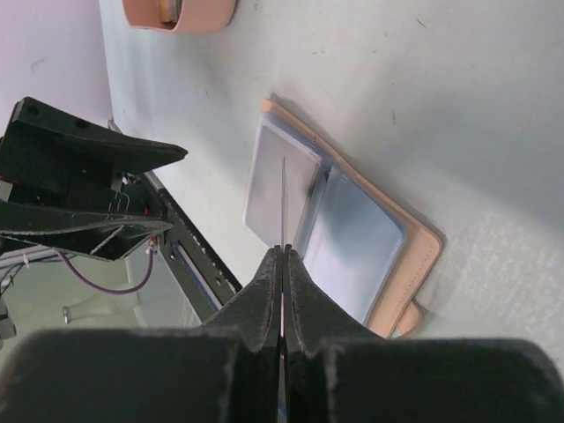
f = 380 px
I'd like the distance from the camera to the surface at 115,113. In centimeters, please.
roughly 76.9 cm
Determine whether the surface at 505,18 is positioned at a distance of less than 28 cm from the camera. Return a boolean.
true
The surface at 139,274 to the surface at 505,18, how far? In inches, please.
roughly 34.5 in
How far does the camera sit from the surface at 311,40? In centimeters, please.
roughly 21.9 cm
